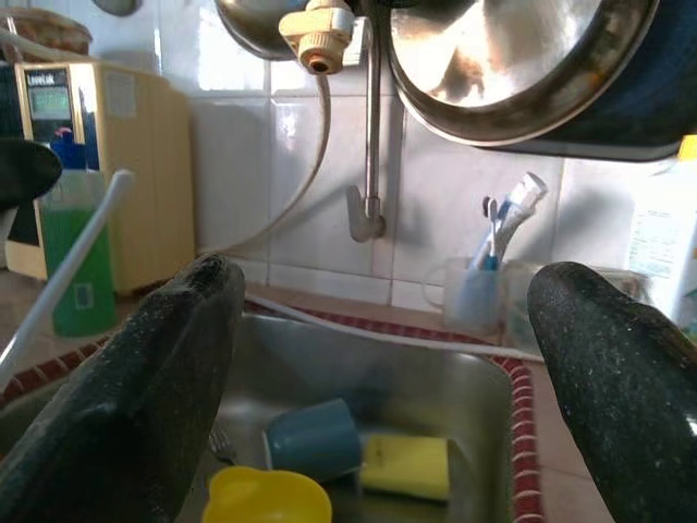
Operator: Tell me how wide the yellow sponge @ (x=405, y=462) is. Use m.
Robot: approx. 0.064 meters
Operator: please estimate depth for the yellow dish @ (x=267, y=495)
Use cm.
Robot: approx. 40.2 centimeters
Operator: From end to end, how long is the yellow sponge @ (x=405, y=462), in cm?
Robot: approx. 9.2 centimeters
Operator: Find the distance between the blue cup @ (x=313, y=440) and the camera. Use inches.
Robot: approx. 17.9 inches
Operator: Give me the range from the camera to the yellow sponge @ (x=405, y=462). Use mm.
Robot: approx. 472 millimeters
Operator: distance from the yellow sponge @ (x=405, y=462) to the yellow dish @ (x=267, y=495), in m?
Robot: approx. 0.153 meters
